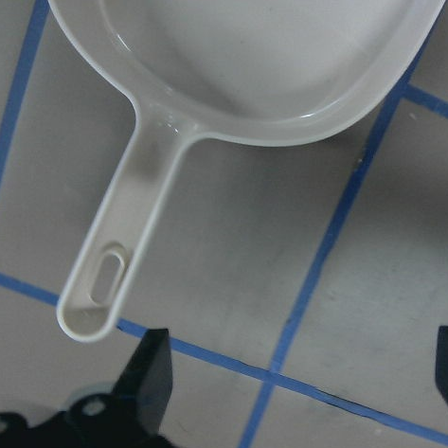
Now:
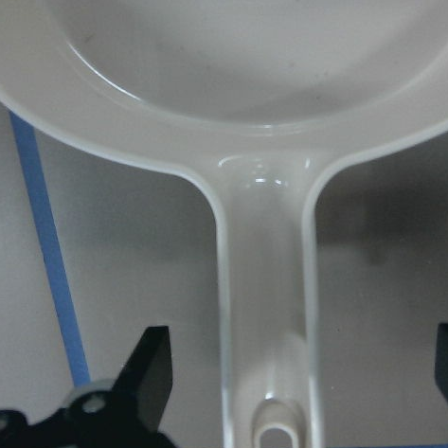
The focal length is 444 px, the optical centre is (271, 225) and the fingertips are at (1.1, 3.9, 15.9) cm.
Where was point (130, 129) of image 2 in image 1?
[111, 56]
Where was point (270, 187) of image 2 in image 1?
[171, 131]
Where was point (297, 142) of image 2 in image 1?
[196, 115]
